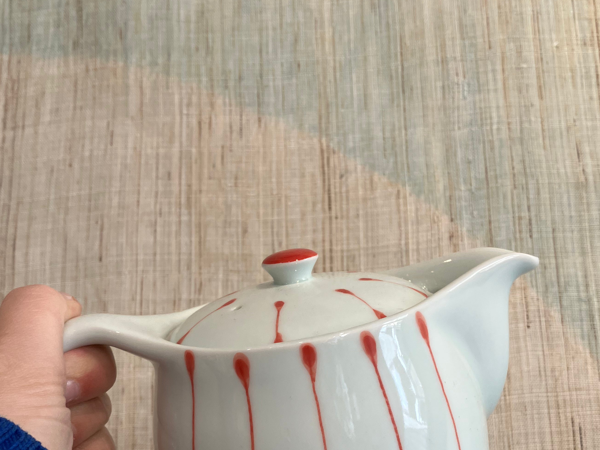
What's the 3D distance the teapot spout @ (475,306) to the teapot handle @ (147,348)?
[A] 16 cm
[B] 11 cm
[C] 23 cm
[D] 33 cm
[B] 11 cm
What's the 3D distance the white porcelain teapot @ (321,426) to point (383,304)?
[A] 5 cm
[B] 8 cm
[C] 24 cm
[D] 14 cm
[A] 5 cm
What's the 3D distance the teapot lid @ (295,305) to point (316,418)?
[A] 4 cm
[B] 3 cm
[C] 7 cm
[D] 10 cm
[A] 4 cm
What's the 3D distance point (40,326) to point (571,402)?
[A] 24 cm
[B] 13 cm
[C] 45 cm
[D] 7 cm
[A] 24 cm
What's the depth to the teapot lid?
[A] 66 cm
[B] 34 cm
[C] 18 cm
[B] 34 cm
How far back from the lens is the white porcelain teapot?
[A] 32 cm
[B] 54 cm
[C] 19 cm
[A] 32 cm
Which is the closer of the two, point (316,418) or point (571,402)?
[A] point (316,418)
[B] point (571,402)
[A] point (316,418)
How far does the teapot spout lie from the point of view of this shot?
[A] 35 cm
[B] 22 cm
[A] 35 cm
